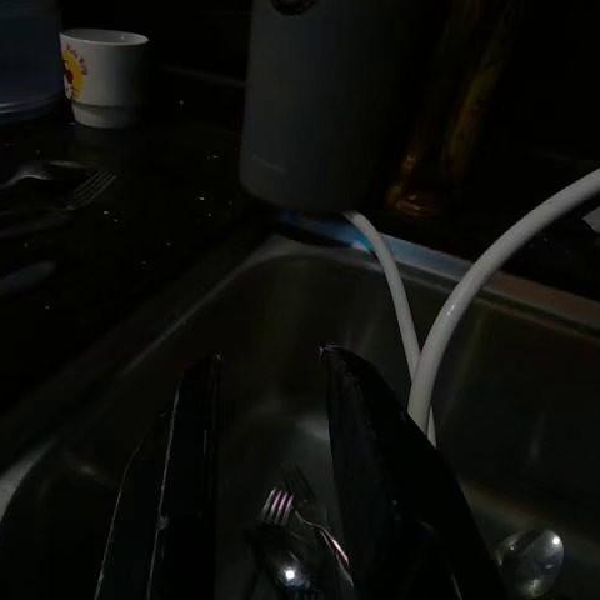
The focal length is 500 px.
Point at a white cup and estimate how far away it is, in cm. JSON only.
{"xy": [104, 61], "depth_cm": 47.8}
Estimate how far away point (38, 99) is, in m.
0.52
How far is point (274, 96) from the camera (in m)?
0.36
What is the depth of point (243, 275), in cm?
38.5
